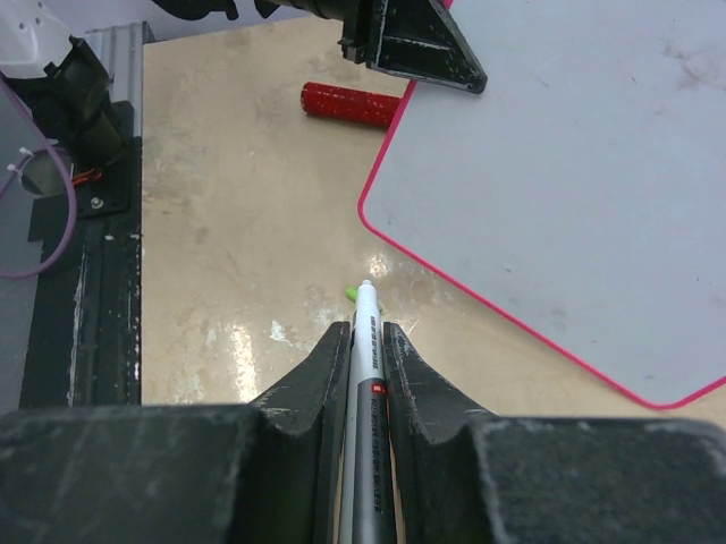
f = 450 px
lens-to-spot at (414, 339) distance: 45.4 cm
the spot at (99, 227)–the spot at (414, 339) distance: 39.2 cm
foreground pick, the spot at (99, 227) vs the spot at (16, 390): The spot at (16, 390)
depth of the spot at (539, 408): 41.7 cm
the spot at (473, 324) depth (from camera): 46.0 cm
